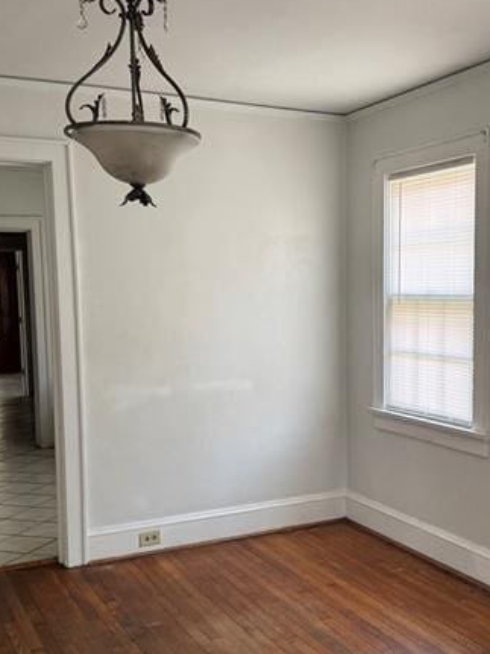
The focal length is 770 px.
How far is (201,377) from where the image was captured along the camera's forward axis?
15.0ft

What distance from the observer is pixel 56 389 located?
14.0 feet

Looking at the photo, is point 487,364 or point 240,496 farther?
point 240,496

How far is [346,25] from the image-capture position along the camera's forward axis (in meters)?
3.16

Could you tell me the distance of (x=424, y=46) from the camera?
343cm

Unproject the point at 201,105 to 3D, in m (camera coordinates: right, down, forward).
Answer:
(-0.24, -1.26, 4.49)

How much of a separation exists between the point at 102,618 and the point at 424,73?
3.11 meters

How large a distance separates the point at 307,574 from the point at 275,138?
2.56m

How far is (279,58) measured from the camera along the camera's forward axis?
3641 mm

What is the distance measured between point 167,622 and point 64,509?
1.06 meters

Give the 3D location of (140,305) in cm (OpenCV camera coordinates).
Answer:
(-58, -12, 440)

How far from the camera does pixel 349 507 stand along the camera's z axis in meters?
4.96

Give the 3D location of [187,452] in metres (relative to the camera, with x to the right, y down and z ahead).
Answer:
(-0.34, 0.75, 4.55)

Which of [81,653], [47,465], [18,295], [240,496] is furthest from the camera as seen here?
[18,295]

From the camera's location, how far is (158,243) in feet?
14.5

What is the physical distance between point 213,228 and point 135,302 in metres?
0.64

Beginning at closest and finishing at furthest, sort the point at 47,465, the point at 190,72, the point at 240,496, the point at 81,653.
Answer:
the point at 81,653
the point at 190,72
the point at 240,496
the point at 47,465

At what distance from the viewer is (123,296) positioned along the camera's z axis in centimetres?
435

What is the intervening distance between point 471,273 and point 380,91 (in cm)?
118

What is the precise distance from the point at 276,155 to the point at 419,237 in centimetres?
105

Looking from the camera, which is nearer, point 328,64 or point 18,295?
point 328,64

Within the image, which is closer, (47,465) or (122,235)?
(122,235)

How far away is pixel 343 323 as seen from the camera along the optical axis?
4.98 m
